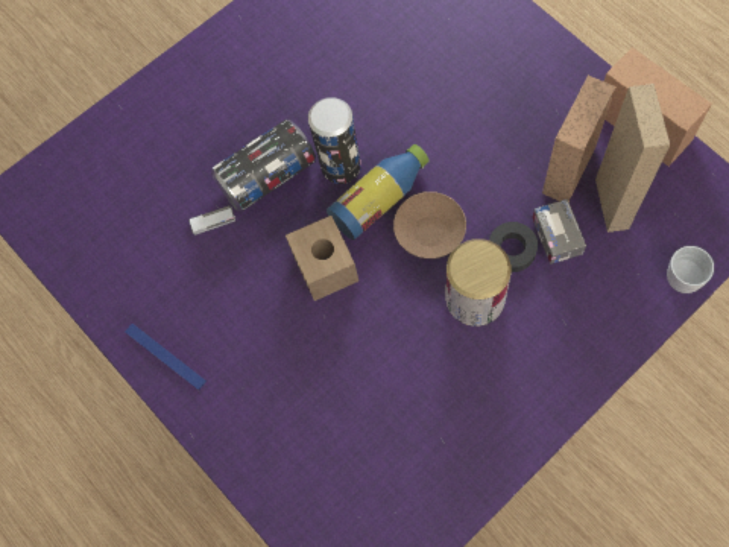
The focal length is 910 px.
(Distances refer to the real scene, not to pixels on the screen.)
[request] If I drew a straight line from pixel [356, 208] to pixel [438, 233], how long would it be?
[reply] 11.3 centimetres.
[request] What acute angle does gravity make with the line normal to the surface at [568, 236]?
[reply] 0 deg.
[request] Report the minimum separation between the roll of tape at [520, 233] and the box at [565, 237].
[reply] 0.8 centimetres.
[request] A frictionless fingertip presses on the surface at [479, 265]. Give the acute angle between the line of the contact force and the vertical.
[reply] 0 deg.
